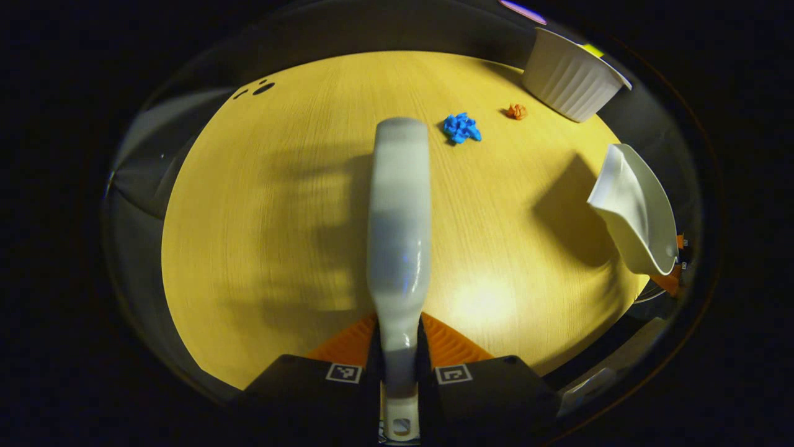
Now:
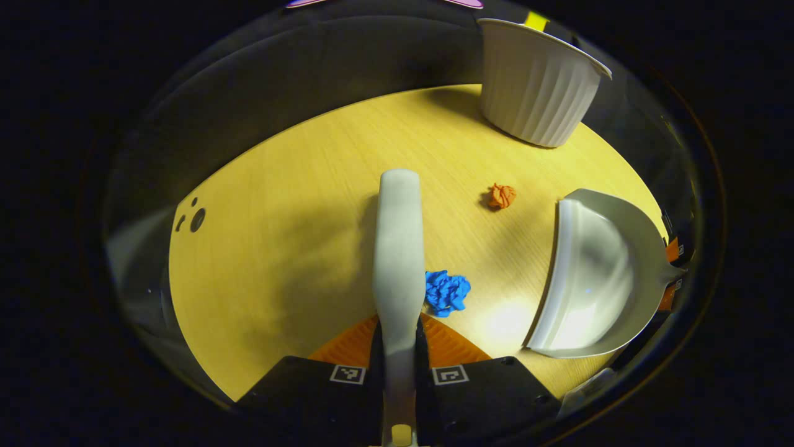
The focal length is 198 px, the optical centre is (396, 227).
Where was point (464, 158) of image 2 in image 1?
[493, 94]
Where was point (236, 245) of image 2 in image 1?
[302, 101]
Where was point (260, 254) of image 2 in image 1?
[324, 104]
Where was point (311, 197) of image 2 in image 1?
[379, 83]
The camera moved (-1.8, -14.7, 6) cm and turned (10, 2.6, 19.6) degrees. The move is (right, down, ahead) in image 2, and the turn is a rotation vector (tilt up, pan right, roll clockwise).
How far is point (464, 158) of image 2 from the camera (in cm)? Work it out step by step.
Same point in image 1: (493, 94)
Lens distortion: too large to triangulate
Depth by eye ≈ 21.2 cm
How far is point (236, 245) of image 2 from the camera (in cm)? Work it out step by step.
Same point in image 1: (302, 101)
Lens distortion: too large to triangulate
Depth by eye ≈ 19.0 cm
